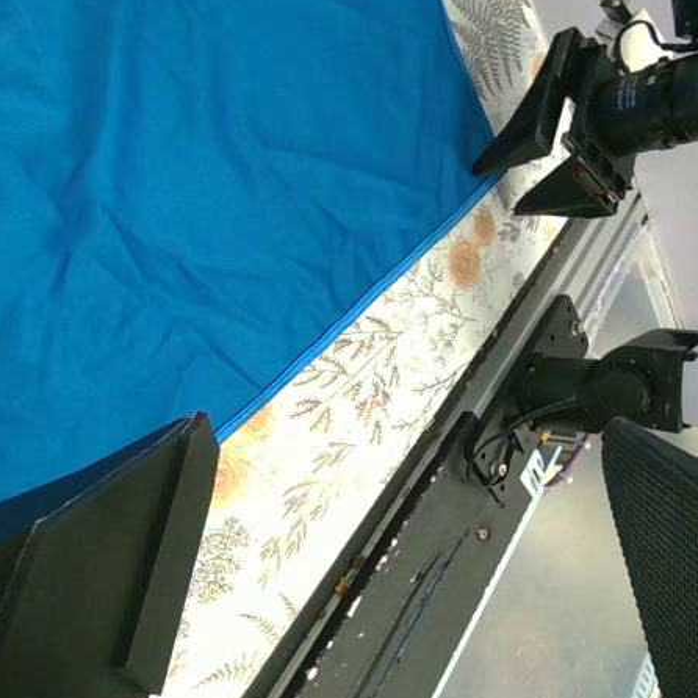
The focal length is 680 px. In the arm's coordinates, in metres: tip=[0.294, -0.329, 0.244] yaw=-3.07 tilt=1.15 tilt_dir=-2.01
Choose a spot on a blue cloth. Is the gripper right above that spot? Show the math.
Blue cloth: at (108, 161)
Going straight down, the gripper lands at: (31, 396)
Gap right in the picture ~ 0.030 m
Gap up in the picture ~ 0.114 m
Picture right, in the arm's axes = (cos(yaw), sin(yaw)) = (cos(-3.07), sin(-3.07)) = (-0.997, -0.072)
Picture up, in the arm's axes = (-sin(yaw), cos(yaw)) = (0.072, -0.997)
Move = gap right * picture right + gap up * picture up = 0.030 * (-0.997, -0.072) + 0.114 * (0.072, -0.997) = (-0.022, -0.116) m
New position = tip + move = (0.294, -0.329) + (-0.022, -0.116) = (0.272, -0.445) m
Length of the move = sqrt((-0.022)**2 + (-0.116)**2) = 0.118 m
Lined up (within 0.02 m)? 0.118 >= 0.02, so no
